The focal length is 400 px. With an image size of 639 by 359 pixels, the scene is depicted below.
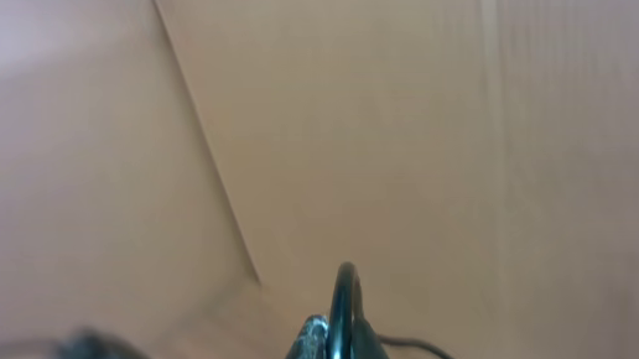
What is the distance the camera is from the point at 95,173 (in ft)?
2.837

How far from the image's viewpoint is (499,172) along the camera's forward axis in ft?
1.516

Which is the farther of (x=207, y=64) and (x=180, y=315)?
(x=180, y=315)

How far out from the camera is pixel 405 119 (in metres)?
0.527

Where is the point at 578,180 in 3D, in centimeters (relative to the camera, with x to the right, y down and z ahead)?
(27.3, 0.1, 40.2)

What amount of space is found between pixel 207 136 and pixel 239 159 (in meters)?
0.125

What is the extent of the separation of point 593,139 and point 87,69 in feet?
2.855

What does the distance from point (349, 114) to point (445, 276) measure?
28.5 centimetres

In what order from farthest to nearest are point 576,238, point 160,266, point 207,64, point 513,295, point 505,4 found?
1. point 160,266
2. point 207,64
3. point 513,295
4. point 576,238
5. point 505,4

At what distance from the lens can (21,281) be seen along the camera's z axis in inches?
31.76

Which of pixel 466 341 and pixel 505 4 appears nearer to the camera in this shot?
pixel 505 4

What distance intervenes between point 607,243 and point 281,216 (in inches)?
23.50

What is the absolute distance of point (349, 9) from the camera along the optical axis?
20.32 inches

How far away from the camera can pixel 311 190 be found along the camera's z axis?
0.742 metres

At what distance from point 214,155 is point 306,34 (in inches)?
18.20

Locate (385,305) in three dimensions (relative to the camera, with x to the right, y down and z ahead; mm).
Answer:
(126, 237, 745)

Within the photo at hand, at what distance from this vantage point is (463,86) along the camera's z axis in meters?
0.450

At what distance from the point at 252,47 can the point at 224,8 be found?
0.081m

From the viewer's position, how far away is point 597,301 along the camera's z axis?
444 millimetres

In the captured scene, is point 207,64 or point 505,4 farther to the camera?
point 207,64

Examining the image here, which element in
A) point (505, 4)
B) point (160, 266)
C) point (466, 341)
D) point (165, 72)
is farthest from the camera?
point (160, 266)

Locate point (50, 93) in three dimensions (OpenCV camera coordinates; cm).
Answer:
(-50.6, -16.2, 79.3)

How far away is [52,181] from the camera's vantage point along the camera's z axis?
81.6 cm
